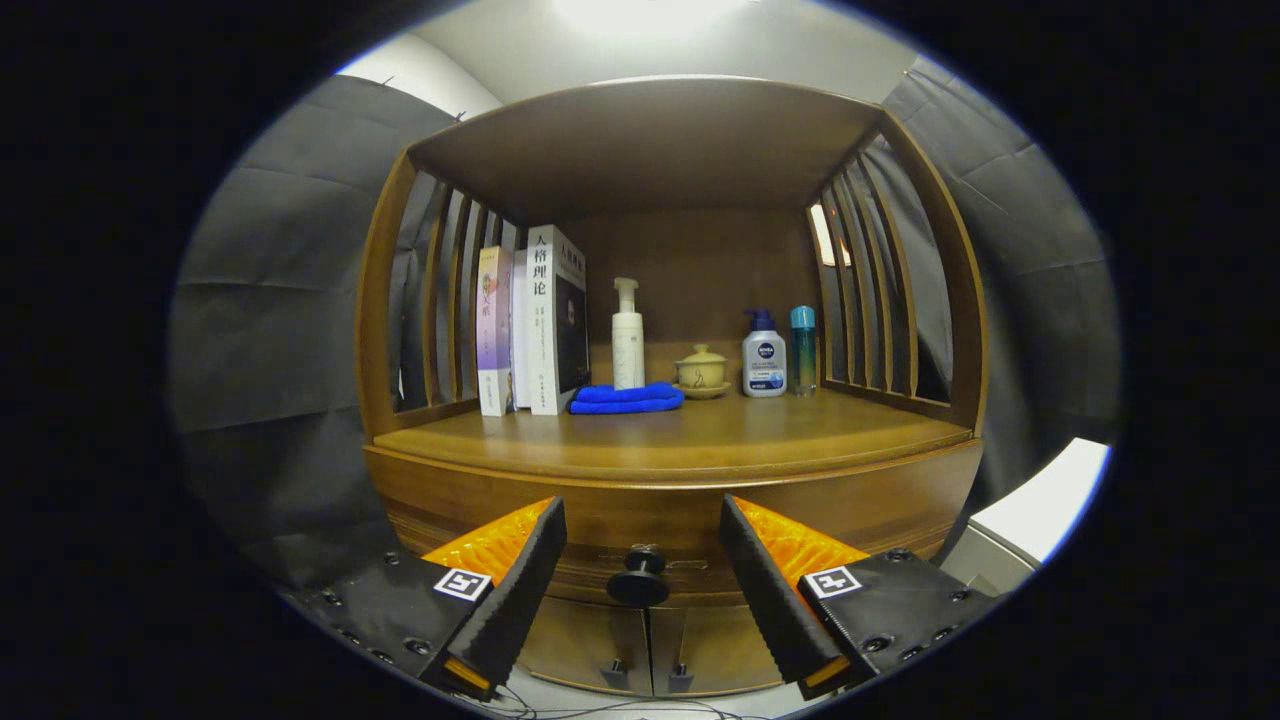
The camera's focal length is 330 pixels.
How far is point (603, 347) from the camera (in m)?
0.541
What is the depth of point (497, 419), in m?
0.343
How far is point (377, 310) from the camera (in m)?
0.229
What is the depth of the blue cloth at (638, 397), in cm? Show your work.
Actual span ≈ 13.3 cm
Opposite edges: (572, 401), (683, 395)
Span in the image = √((683 - 572)² + (401 - 395)²) = 111 px
Distance = focal length · actual span / span in the image = 330 · 13.3 / 111 = 39.5 cm
